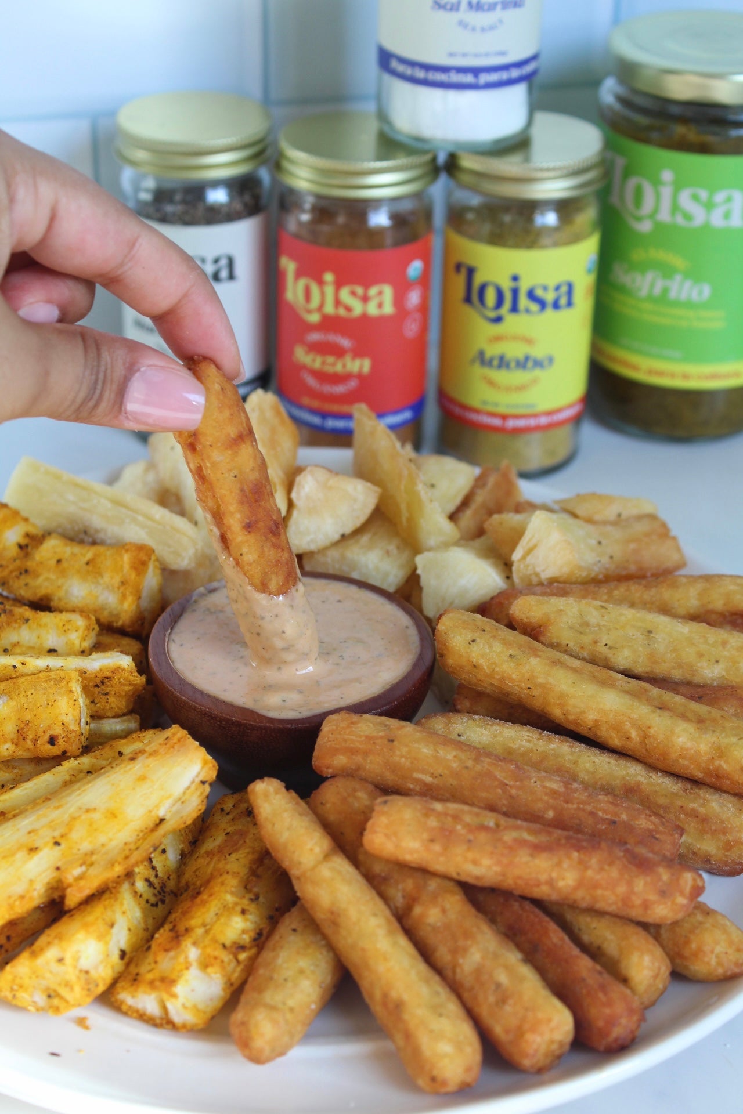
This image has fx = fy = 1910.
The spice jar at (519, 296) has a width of 4.9 cm.
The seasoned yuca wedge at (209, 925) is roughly 2.2 cm across.
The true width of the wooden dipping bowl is 6.7 cm.
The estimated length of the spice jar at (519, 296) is 11.6 cm.
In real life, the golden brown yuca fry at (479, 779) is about 8.8 cm long.
